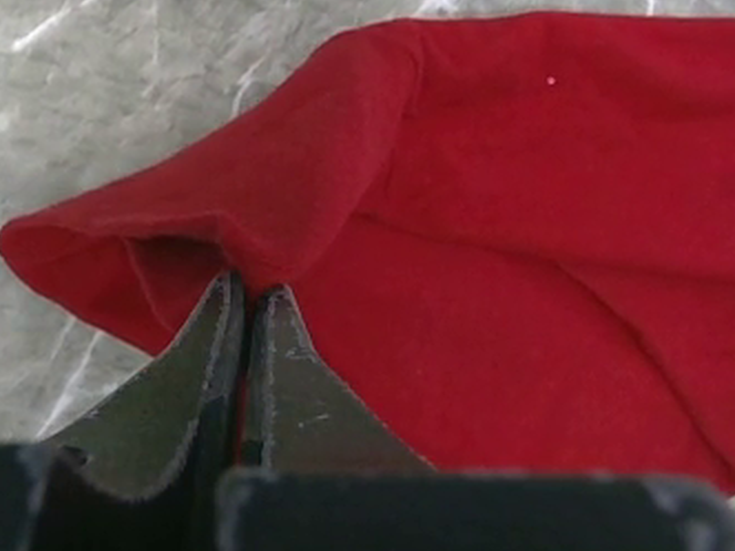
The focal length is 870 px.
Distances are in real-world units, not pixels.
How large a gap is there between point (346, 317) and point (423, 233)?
4.8 centimetres

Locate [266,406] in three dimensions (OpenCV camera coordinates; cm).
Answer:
(-1.1, 1.4, 9.3)

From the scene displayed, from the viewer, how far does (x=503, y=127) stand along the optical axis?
37.6 centimetres

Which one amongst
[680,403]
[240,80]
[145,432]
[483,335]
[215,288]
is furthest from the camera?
[680,403]

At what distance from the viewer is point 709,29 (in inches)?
16.65

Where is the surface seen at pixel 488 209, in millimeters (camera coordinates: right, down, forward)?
(51, -29, 374)

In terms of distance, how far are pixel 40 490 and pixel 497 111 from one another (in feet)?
1.15

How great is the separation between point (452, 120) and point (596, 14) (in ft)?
0.29

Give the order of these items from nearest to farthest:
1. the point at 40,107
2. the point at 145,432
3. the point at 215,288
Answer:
the point at 145,432 → the point at 215,288 → the point at 40,107

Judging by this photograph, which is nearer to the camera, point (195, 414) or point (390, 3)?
point (195, 414)

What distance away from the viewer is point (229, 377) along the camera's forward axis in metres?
0.10

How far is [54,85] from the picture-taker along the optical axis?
29.4cm

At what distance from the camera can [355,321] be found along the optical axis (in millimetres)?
361

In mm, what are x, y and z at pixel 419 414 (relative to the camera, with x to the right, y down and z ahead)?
(21, 59, 380)

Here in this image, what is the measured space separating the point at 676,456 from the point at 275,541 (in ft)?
1.47

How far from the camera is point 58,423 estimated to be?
0.32 m

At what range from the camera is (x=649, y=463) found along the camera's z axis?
441mm

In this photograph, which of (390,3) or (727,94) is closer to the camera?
(390,3)

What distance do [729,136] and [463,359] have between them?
179 millimetres

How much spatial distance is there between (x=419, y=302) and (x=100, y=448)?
11.83 inches

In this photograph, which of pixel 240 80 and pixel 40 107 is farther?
pixel 240 80

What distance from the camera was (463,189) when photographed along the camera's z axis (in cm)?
36.7

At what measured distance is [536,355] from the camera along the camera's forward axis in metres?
0.41
